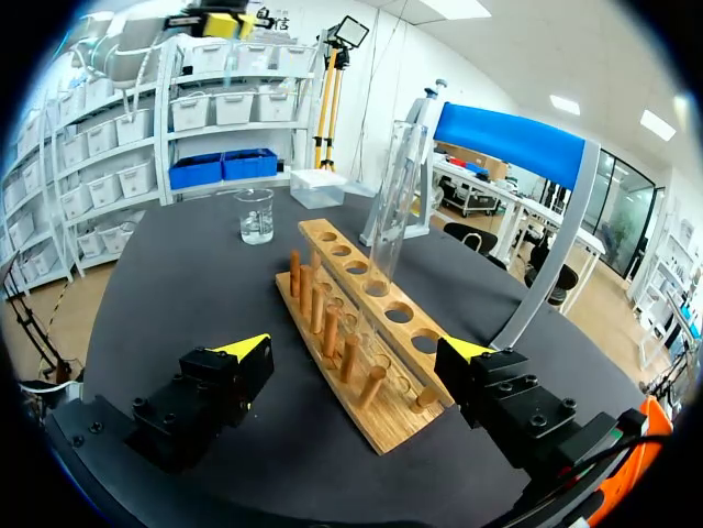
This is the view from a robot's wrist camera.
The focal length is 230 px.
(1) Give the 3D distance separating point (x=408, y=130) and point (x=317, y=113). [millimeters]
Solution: Close to 1795 mm.
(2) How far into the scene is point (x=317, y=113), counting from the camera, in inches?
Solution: About 60.8 in from the camera.
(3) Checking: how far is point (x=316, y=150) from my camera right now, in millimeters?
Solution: Approximately 1604 mm.
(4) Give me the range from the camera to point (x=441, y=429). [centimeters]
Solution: It's 15.3 cm away.
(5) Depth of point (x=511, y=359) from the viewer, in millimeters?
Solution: Close to 64 mm.
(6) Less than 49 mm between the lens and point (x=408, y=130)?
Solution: nope
